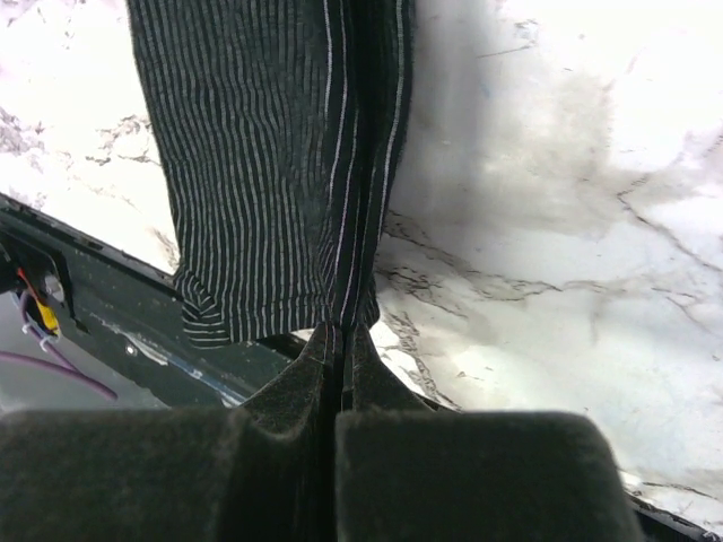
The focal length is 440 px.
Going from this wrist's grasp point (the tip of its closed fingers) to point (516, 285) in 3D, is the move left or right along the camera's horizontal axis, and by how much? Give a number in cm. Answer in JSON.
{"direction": "right", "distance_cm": 6.5}

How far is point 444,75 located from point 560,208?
0.203 feet

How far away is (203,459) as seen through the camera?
32mm

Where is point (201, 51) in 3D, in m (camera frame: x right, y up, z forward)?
(-0.069, 0.094, 0.185)

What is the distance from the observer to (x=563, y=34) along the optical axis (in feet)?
0.433

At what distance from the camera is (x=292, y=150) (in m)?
0.183

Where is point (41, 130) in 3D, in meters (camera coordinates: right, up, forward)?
(-0.236, 0.105, 0.319)

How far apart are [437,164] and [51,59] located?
0.267 m

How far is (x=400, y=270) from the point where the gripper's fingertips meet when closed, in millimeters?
60

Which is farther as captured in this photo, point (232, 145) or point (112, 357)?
point (112, 357)

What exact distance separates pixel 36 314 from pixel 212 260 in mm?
394

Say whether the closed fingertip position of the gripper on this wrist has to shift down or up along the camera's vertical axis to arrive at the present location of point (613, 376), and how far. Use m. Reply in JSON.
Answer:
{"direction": "down", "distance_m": 0.020}

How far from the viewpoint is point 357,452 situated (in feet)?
0.101

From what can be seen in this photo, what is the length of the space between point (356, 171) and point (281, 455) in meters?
0.117

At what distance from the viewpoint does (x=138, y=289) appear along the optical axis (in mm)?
341

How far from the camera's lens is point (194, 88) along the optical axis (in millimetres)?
193

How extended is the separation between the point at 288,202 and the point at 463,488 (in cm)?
17.7

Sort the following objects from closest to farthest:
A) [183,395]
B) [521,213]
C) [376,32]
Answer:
[376,32] → [521,213] → [183,395]

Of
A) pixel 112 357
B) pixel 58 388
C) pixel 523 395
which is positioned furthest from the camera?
pixel 58 388

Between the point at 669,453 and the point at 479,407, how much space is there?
0.075 metres

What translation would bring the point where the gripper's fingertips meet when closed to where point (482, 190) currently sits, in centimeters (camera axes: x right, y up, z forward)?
(5.0, 5.1, 1.6)

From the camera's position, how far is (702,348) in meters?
0.147

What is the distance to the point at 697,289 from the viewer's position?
0.461 feet

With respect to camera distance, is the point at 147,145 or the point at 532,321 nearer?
the point at 532,321

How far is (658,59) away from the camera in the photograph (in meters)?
0.123

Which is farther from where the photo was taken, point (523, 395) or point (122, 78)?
point (122, 78)

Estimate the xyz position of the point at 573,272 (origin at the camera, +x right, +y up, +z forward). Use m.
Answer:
(0.075, 0.001, 0.159)
